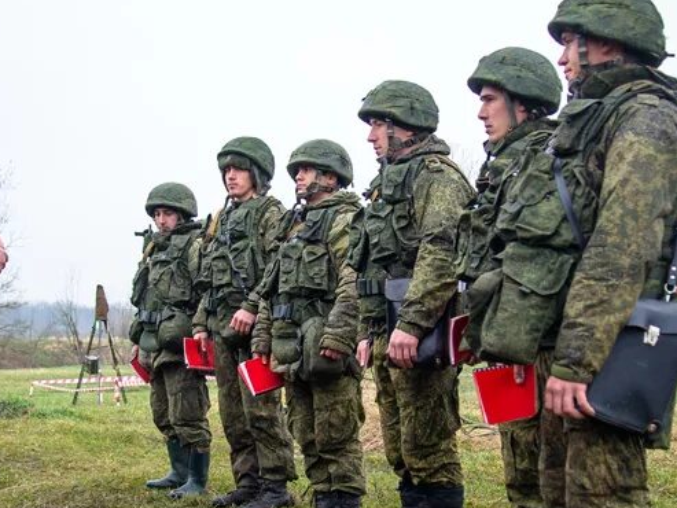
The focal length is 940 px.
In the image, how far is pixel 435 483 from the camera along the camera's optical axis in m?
5.35

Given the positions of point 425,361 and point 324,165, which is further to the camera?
point 324,165

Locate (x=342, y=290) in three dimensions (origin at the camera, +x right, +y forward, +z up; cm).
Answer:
(2, 616, -24)

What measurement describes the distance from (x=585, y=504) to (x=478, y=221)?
1.50 meters

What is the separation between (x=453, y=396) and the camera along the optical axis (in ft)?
17.7

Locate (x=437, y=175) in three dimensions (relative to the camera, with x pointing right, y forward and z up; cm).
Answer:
(57, 551, 45)

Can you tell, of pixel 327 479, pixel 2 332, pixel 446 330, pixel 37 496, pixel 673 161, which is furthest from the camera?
pixel 2 332

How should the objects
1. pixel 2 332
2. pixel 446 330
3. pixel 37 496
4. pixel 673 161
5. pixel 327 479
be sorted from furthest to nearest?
pixel 2 332 → pixel 37 496 → pixel 327 479 → pixel 446 330 → pixel 673 161

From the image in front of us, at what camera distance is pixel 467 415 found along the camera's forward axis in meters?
14.1

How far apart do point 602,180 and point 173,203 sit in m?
5.76

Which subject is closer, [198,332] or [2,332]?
[198,332]

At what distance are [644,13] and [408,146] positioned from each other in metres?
2.20

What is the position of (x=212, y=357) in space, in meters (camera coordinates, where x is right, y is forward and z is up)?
(-1.11, 8.10, -0.91)

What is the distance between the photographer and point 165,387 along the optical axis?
8.70m

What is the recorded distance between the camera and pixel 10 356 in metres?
44.8

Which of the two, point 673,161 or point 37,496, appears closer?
point 673,161

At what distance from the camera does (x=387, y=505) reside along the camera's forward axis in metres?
7.42

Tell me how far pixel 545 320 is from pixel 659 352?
456 mm

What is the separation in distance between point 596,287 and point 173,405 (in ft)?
18.5

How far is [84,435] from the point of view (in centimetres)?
1213

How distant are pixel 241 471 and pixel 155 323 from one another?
5.59 ft

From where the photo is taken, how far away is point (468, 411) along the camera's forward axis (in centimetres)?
1504

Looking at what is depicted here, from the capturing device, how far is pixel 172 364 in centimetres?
845
